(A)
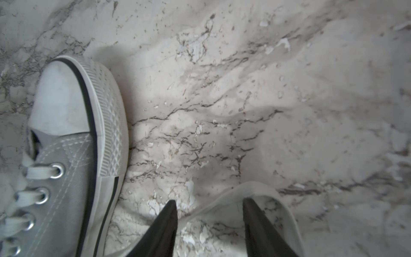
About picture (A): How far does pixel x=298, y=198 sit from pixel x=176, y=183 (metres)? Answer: 0.085 m.
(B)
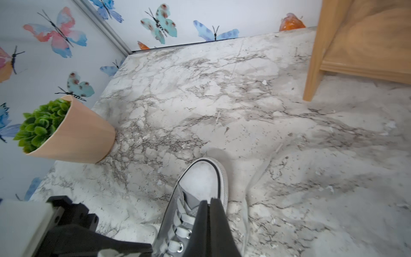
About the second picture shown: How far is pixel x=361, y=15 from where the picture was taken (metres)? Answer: 0.185 m.
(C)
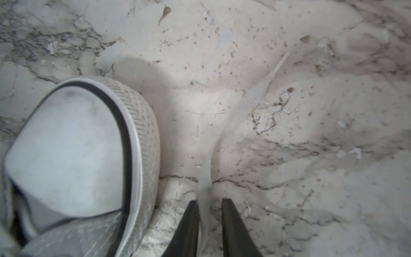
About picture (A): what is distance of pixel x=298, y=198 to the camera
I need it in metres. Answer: 0.091 m.
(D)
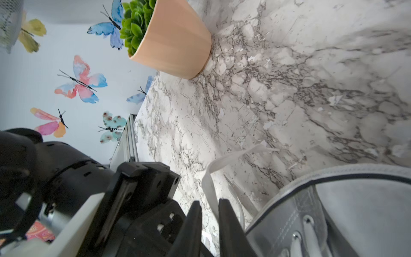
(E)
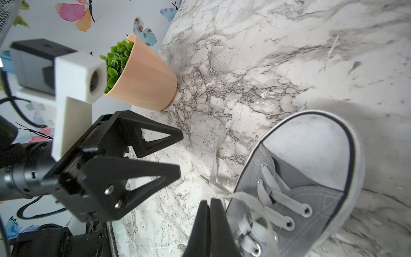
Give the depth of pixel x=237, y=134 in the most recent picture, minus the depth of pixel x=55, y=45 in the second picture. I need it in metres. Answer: -0.271 m.
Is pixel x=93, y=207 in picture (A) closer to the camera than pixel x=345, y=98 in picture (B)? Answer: Yes.
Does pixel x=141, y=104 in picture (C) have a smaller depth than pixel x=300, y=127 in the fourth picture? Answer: Yes.
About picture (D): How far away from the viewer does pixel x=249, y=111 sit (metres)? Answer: 0.203 m.
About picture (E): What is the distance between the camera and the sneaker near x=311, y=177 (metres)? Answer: 0.113 m.
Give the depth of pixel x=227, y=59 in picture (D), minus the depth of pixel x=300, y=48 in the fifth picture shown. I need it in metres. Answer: 0.061 m.
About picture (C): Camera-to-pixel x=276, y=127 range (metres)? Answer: 0.100 m.
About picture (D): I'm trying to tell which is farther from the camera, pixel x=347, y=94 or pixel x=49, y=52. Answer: Pixel x=49, y=52.
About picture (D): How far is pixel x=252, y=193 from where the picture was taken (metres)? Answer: 0.178 m.
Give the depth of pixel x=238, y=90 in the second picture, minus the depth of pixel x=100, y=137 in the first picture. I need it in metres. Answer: 0.205 m.
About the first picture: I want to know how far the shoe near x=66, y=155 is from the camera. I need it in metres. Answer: 0.095 m.
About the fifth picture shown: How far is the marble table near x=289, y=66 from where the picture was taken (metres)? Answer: 0.197 m.
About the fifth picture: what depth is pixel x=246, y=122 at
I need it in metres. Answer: 0.213 m.
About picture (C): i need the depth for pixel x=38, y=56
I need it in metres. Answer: 0.116 m.
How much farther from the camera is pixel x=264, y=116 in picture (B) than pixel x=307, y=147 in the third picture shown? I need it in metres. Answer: 0.161 m.
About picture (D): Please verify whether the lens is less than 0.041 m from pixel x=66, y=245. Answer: No.
